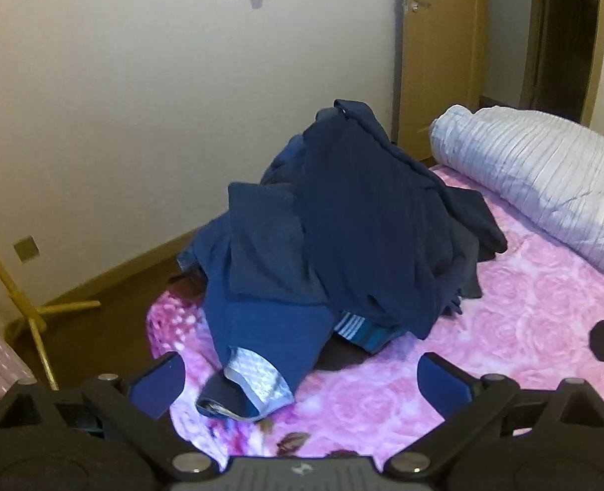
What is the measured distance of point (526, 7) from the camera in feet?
7.62

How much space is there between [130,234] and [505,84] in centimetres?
331.3

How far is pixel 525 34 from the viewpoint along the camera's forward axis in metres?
2.48

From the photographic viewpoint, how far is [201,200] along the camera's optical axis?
1.57 metres

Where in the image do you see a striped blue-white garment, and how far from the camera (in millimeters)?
[359, 331], 484 millimeters

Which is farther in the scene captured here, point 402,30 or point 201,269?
point 402,30

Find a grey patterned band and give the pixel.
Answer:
(259, 376)

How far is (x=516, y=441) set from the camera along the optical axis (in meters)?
0.06

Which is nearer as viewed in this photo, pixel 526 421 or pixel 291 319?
pixel 526 421

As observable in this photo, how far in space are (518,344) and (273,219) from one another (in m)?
0.41

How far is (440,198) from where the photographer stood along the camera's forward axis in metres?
0.54

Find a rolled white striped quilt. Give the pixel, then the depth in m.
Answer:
[573,192], 0.614 m

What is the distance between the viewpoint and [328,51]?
151.6cm

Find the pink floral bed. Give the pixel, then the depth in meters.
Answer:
(509, 346), 0.478 meters

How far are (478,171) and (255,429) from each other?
2.361ft

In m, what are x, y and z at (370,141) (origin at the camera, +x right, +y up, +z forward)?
(0.094, 0.145, 0.494)

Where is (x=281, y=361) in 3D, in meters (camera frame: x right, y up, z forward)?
(-0.025, -0.142, 0.440)

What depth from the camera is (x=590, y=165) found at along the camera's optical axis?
63.2cm

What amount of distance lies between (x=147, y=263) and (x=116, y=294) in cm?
19.9

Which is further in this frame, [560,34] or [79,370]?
[560,34]

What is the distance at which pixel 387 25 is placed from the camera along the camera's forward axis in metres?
1.60
